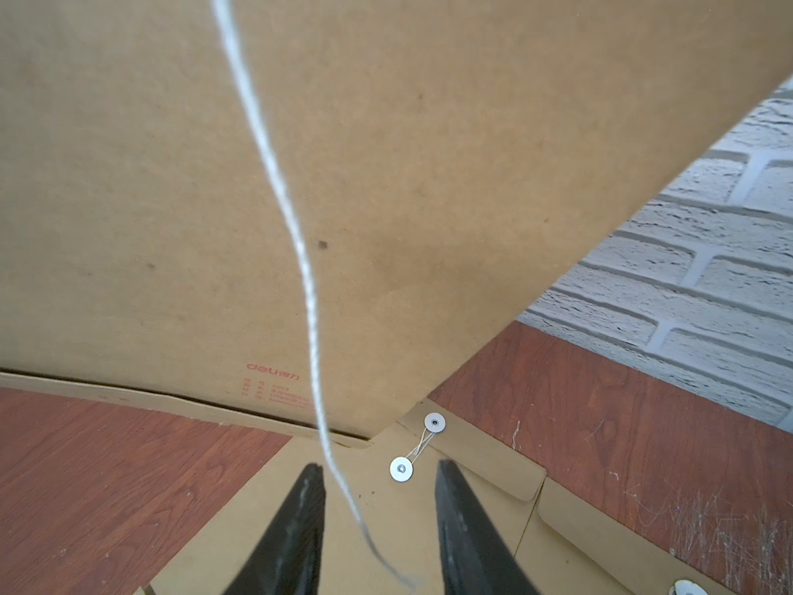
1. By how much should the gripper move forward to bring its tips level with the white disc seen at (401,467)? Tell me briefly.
It's 17.1 cm.
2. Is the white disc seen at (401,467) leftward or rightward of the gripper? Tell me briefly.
Should be right.
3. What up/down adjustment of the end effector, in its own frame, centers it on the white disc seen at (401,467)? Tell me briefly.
It's 21.9 cm down in the gripper's frame.
